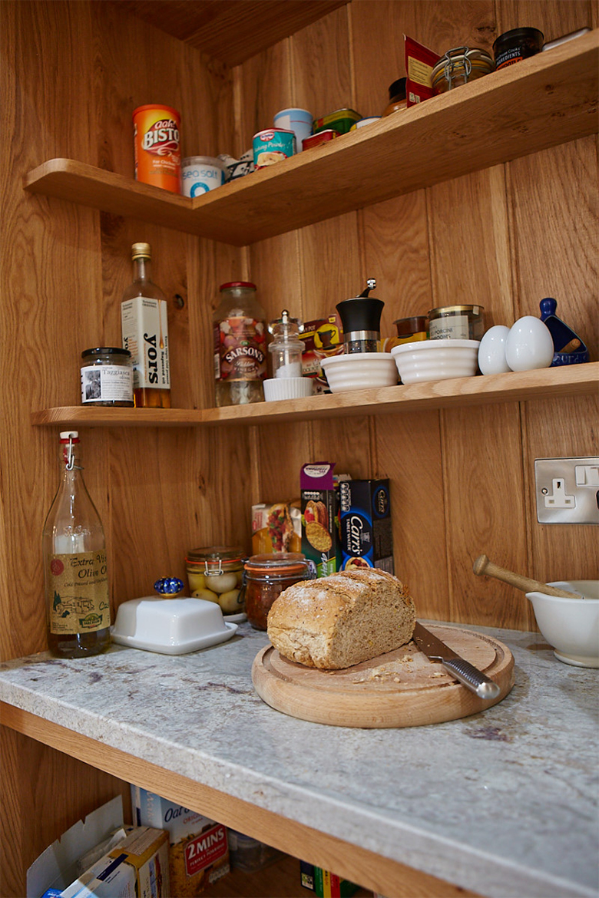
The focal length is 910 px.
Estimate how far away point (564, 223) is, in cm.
128.0
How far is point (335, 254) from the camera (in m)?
1.554
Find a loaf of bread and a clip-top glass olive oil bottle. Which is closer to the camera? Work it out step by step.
Loaf of bread: at (341, 618), depth ≈ 111.4 cm
Clip-top glass olive oil bottle: at (74, 563), depth ≈ 130.9 cm
Depths: 111.4 < 130.9
Closer to the camera: loaf of bread
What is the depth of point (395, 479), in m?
1.471
